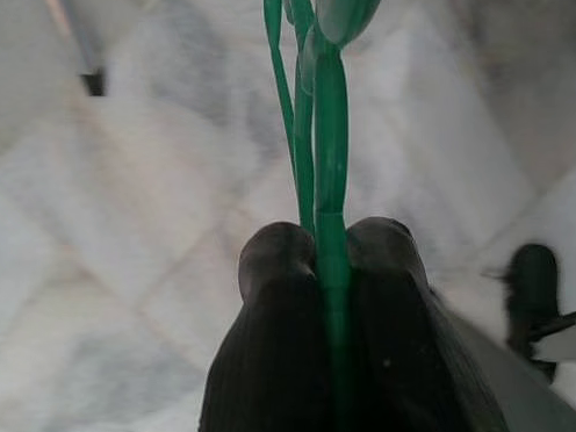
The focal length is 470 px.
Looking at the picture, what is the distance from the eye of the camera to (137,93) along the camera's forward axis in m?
0.596

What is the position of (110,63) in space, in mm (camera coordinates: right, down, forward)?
(-224, -193, 590)

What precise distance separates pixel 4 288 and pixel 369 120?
1.770 feet

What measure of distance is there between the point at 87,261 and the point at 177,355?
0.578 feet

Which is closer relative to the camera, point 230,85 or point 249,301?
point 249,301

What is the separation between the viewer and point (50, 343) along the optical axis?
2.068 feet

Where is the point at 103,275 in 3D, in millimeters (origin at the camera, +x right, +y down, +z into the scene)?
(-248, 81, 622)

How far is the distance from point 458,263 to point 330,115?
598 millimetres

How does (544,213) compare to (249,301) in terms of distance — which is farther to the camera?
(544,213)

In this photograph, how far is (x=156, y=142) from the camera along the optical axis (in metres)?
0.604

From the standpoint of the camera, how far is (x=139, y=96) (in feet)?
1.959

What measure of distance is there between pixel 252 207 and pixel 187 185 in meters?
0.090

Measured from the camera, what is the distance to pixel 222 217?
61.6cm

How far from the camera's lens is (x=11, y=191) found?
605mm

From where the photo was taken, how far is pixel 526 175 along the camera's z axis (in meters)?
0.622

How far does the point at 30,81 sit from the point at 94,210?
179 millimetres

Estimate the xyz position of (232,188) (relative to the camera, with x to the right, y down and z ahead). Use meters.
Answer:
(-0.072, -0.035, 0.612)

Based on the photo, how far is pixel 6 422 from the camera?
643mm

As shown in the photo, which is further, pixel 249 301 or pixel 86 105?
pixel 86 105

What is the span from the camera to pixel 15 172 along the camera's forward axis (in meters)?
0.602

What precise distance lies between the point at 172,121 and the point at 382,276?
1.871 feet
